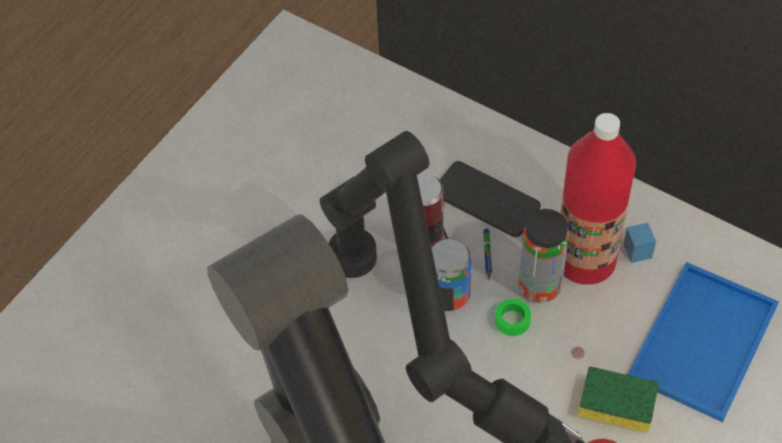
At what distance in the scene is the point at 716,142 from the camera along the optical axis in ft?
7.56

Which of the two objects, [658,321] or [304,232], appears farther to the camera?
[658,321]

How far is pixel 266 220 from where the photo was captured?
2.01 metres

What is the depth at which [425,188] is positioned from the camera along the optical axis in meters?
1.86

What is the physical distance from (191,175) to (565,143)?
802 mm

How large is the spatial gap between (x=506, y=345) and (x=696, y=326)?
0.863 ft

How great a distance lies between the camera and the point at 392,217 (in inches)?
63.01

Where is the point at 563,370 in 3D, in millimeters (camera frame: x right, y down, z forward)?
(234, 202, 1852)

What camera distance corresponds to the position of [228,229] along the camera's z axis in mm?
1999

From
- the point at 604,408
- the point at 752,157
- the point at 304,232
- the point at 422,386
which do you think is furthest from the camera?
the point at 752,157

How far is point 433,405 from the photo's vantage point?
182.8cm

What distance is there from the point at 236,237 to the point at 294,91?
283 millimetres

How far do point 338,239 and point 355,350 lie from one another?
0.15 meters

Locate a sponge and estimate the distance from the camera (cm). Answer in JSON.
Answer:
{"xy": [618, 399], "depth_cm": 178.9}

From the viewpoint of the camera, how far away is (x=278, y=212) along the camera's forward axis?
2.01 m

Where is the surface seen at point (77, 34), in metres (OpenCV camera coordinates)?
(-0.791, -0.472, 3.455)

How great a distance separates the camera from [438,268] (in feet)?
6.00

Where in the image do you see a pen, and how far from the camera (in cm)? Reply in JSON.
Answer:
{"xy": [487, 252], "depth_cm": 195.2}

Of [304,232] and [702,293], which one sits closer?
[304,232]
